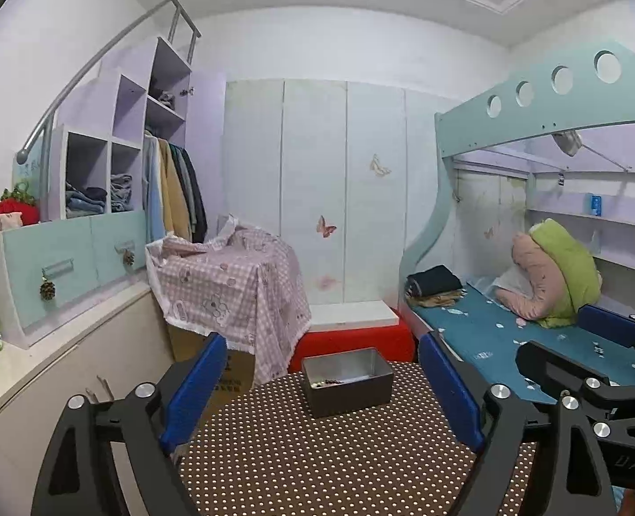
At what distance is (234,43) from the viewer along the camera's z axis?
1398 mm

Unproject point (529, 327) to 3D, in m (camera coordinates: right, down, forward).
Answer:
(1.151, 0.372, 1.130)

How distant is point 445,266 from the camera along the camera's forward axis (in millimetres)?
1795

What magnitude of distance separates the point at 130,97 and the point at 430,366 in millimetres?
1455

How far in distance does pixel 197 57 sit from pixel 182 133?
621mm

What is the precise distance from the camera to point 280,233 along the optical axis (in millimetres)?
1685

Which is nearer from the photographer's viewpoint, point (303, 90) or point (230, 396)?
point (230, 396)

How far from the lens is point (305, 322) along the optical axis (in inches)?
57.82

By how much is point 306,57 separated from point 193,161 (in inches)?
39.57

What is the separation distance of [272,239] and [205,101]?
0.986m

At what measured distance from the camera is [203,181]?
4.921 feet

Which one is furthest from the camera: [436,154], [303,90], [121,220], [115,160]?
[436,154]

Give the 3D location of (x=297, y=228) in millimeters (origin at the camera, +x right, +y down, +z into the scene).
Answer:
(-122, -182, 1689)

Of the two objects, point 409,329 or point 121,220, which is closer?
point 121,220

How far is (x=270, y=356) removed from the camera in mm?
924

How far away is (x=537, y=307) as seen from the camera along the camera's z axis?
1.129 m

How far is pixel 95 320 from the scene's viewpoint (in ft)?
1.934

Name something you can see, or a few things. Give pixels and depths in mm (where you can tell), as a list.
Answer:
- brown dotted table (323, 461): 307 mm
- red stool (359, 342): 1467 mm
- blue sheet (523, 337): 1042 mm
- dark grey open box (348, 382)
